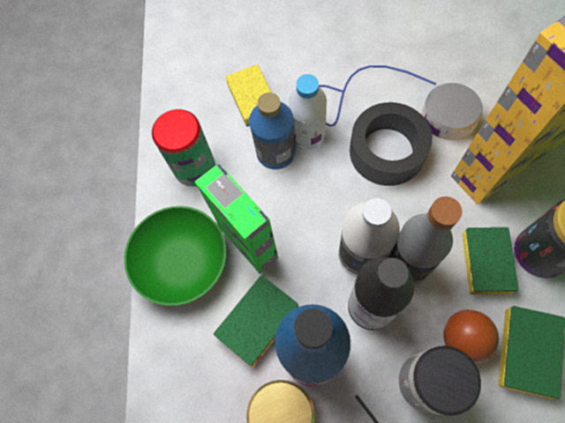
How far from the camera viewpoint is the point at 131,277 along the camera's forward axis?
696mm

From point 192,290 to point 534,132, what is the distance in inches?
18.42

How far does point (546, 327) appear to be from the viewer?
2.151 ft

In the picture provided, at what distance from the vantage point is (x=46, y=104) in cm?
160.6

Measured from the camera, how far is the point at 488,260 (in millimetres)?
691

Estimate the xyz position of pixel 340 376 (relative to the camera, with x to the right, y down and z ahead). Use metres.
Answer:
(0.076, 0.218, 0.675)

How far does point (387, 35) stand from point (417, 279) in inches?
16.89

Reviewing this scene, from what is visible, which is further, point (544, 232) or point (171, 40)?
point (171, 40)

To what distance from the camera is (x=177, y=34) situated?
0.879 meters

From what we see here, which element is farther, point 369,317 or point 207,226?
point 207,226

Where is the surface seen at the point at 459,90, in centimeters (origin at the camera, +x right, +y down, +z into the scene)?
(26.7, -18.3, 77.3)

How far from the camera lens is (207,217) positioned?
715 millimetres

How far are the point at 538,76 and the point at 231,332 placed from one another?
1.524 feet

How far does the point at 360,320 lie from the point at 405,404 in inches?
4.90

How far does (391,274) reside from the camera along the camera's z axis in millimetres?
514

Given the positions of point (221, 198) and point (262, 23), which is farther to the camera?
point (262, 23)

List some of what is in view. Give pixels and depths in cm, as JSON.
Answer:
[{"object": "can", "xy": [440, 381], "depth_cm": 56.3}, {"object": "sponge", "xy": [255, 321], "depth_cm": 67.8}]

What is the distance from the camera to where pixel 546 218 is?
0.619 meters
